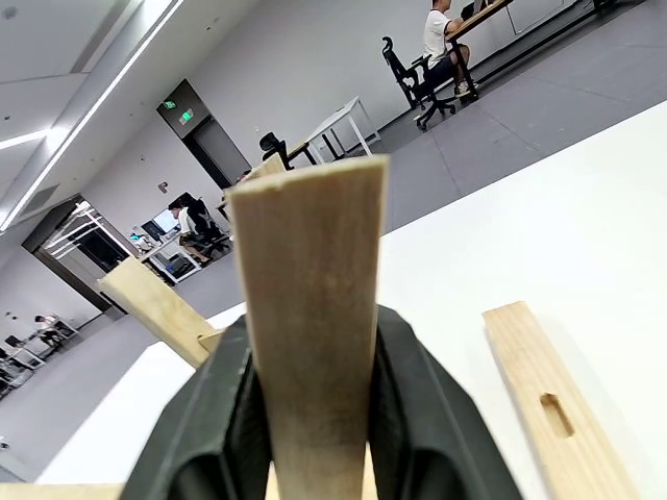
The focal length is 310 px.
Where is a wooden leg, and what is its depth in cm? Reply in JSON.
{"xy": [309, 223], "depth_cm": 5.3}
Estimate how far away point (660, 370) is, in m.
0.195
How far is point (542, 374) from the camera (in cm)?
22.2
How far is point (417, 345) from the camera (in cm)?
6.7
